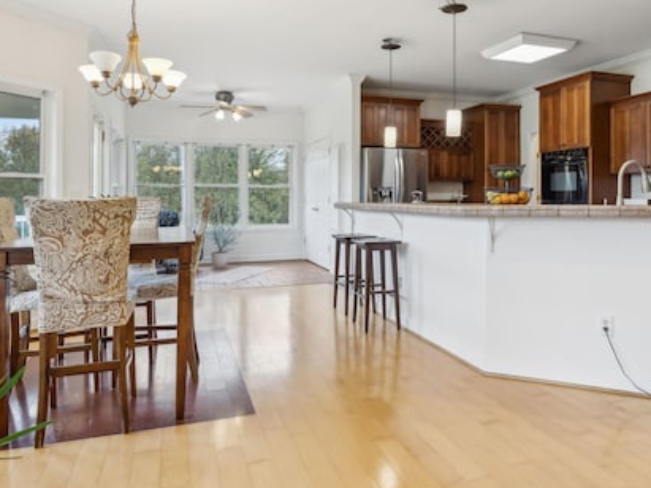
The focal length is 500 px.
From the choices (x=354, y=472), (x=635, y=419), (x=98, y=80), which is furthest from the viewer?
(x=98, y=80)

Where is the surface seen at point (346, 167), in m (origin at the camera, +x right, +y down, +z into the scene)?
(0.28, -1.02, 6.50)

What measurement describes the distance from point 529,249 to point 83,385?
2848 mm

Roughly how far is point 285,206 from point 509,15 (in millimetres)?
5539

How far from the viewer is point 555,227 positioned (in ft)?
9.64

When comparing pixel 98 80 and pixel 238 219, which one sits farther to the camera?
pixel 238 219

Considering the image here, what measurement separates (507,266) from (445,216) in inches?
27.6

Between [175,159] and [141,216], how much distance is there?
4538 millimetres

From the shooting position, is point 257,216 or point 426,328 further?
point 257,216

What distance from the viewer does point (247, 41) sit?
4.96 metres

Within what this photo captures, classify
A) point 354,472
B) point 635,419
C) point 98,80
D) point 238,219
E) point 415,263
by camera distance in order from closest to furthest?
point 354,472
point 635,419
point 98,80
point 415,263
point 238,219

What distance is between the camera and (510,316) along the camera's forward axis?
3.13 m

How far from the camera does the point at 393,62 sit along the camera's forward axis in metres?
5.60

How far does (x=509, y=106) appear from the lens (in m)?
6.84

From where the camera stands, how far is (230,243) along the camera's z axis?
8.41 m

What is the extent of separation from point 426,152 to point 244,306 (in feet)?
10.5

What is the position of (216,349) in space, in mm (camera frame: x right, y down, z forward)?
(-800, 771, 3833)

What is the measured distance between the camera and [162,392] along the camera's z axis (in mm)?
3054

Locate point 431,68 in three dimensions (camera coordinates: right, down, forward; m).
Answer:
(1.30, -2.14, 5.88)

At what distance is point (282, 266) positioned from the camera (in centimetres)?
808

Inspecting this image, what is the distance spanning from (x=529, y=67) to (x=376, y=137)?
2064 millimetres

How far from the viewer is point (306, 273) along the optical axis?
7375 mm
